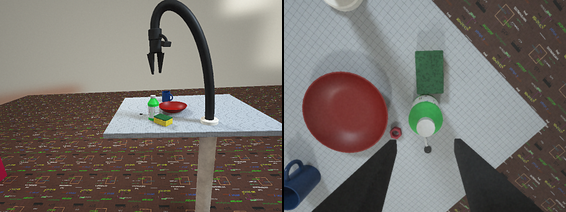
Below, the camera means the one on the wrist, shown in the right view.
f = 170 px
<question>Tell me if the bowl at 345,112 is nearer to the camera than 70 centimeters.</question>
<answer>Yes</answer>
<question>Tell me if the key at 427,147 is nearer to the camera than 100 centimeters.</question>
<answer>Yes</answer>
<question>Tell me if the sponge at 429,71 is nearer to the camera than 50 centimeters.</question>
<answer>Yes</answer>
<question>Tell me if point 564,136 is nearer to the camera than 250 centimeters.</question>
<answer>Yes</answer>
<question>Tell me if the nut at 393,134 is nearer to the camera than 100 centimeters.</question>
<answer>Yes</answer>
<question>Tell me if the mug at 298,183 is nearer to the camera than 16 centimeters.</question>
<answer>No</answer>
